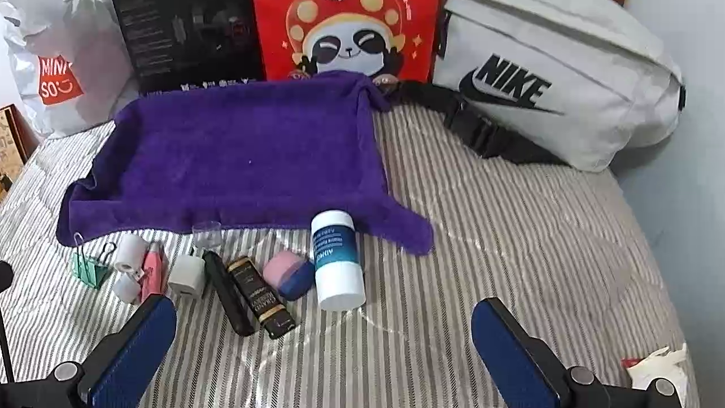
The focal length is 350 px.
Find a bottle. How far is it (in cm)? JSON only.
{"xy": [336, 261], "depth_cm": 25.5}
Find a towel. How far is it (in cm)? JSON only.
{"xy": [239, 159], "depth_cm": 38.2}
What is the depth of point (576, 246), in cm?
28.0
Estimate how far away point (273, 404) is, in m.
0.213
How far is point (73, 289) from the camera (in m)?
0.281
